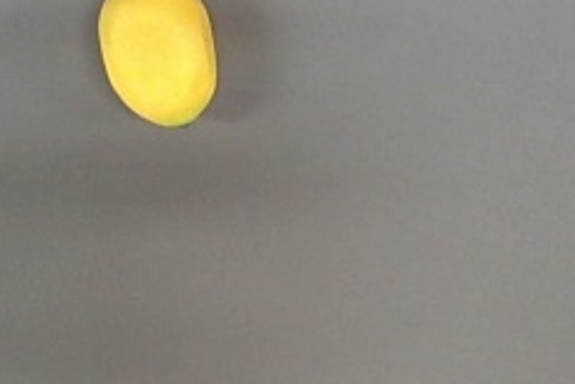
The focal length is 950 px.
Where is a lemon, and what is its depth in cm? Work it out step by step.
Location: (156, 33)
Edges: (104, 56), (213, 34)
Apparent size = √((213 - 104)² + (56 - 34)²) = 111 px
Physical size ≈ 5.9 cm
Depth = focal length · physical size / apparent size = 950 · 5.9 / 111 = 50.5 cm
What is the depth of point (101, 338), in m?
0.60
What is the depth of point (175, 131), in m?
0.57
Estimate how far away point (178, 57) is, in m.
0.51
